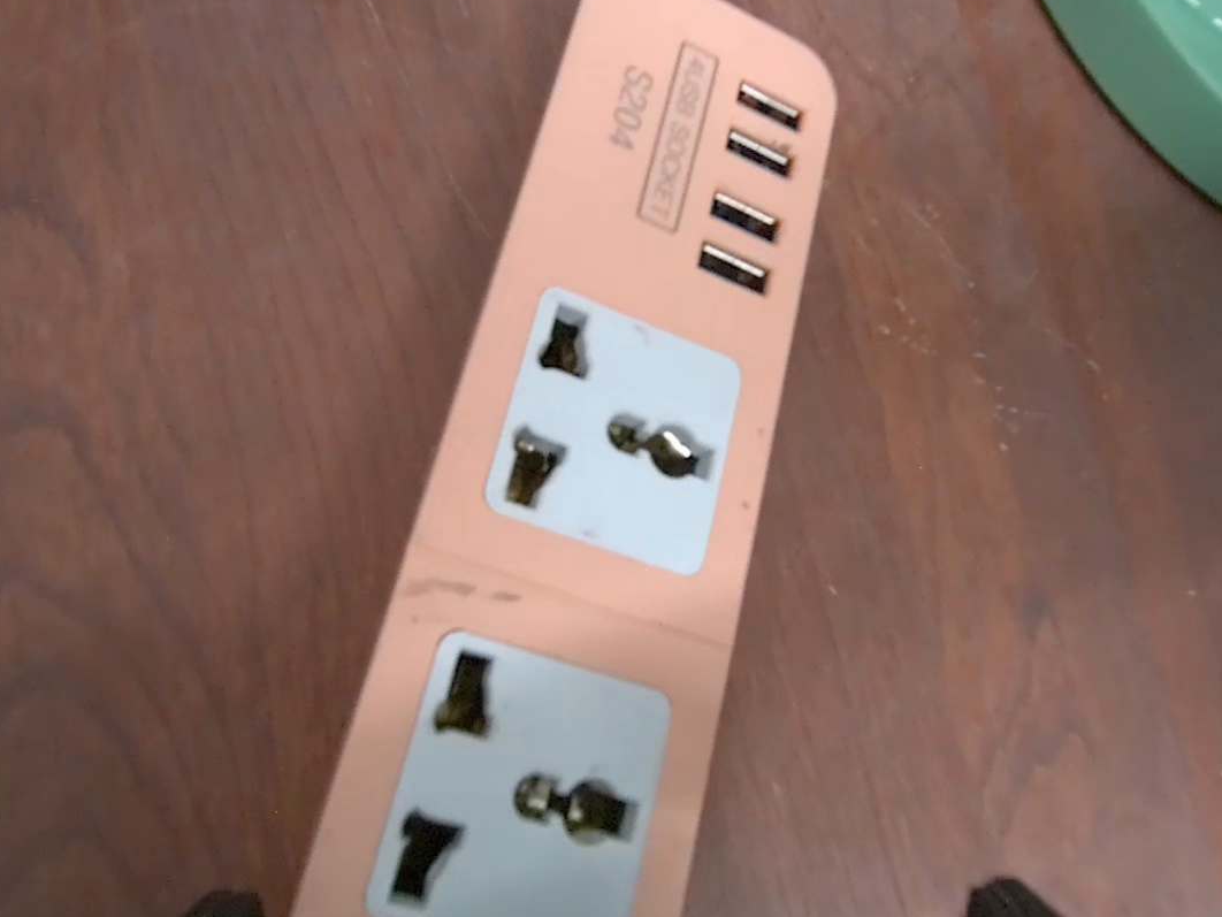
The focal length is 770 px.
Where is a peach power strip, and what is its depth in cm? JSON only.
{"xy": [487, 914], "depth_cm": 9.3}
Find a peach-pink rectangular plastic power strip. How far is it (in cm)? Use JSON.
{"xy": [671, 189], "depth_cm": 12.2}
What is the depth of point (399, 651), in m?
0.096
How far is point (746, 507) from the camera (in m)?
0.114
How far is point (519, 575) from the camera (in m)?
0.103
